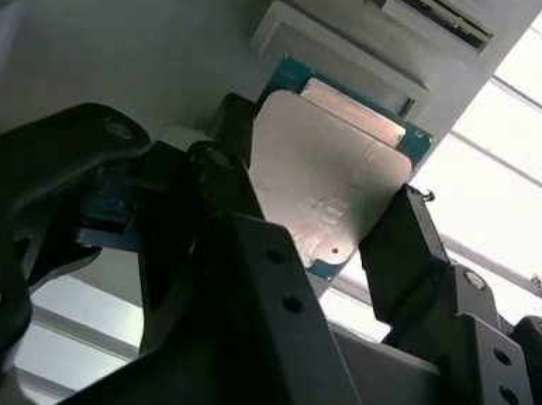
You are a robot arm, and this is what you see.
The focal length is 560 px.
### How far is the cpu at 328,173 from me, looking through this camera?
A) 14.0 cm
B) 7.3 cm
A) 14.0 cm

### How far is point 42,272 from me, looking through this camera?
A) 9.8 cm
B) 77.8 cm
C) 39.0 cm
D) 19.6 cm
A) 9.8 cm

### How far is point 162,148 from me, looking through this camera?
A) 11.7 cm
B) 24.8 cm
A) 11.7 cm

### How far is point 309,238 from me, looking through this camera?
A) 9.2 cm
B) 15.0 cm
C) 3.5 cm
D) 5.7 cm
B) 15.0 cm

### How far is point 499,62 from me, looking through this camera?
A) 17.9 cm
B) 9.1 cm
A) 17.9 cm

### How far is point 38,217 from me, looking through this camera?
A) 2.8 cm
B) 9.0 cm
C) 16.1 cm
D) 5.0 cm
B) 9.0 cm

